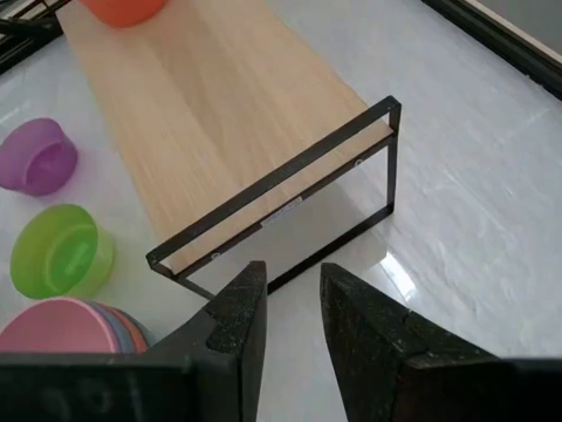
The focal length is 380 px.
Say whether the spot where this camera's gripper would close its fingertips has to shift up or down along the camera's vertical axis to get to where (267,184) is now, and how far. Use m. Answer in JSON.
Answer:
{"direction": "up", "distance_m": 0.037}

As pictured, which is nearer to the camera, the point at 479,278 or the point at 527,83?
the point at 479,278

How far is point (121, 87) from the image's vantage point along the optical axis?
14.70 inches

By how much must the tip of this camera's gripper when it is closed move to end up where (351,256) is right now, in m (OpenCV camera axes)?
(0.071, 0.030, 0.301)

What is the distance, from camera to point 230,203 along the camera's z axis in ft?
0.875

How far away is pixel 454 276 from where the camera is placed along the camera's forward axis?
0.378 metres

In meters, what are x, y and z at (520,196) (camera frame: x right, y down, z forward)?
(0.245, -0.015, 0.396)

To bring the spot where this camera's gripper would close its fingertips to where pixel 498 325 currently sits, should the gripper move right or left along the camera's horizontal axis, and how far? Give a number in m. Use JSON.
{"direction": "right", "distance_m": 0.192}

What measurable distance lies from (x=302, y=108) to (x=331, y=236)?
16.3cm

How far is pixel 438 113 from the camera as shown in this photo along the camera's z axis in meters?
0.459

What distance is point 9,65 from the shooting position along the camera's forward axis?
2.415 ft

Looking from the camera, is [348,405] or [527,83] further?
[527,83]

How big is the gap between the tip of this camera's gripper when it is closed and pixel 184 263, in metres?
0.184

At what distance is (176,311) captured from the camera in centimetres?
43.1

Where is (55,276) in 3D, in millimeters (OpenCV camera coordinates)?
(-295, 85, 477)

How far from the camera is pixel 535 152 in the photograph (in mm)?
410

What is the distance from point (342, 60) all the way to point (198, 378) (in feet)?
1.793

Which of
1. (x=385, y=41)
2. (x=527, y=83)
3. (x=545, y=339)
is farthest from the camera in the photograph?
(x=385, y=41)

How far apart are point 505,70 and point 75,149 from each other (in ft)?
1.995

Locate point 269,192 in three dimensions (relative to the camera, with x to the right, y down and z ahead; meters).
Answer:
(-0.008, -0.013, 0.278)

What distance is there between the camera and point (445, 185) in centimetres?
41.9

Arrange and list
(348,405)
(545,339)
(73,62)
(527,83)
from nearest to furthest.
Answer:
1. (348,405)
2. (545,339)
3. (527,83)
4. (73,62)

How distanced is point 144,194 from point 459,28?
459mm

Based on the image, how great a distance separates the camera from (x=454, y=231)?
39.6 centimetres

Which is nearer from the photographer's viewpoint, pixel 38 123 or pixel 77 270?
pixel 77 270

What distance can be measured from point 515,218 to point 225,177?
29.5 centimetres

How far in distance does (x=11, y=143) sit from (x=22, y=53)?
0.311m
